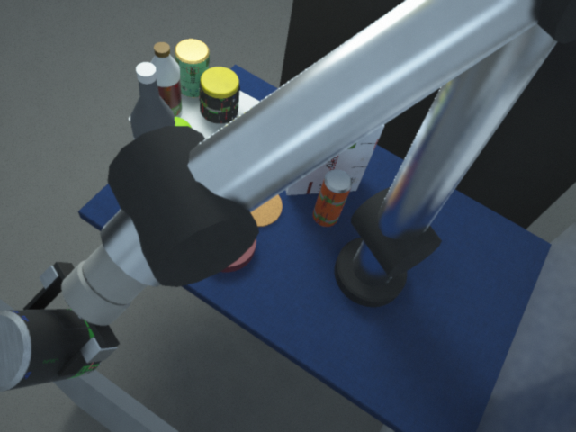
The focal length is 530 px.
Operator: Which of the point at (172,128) or the can at (332,197) is the shorter distance from the camera?
Robot: point at (172,128)
Operator: Guess how far the jar at (219,95) is from the lens. [inches] A rough figure will do. Number only.
Robot: 43
Operator: Which is farther out, the bottle at (167,77) or the point at (229,171)?
Robot: bottle at (167,77)
Operator: Looking at this photo, what's the depth of the point at (193,420) (inches)? A rough figure will do. Number only.
Robot: 65
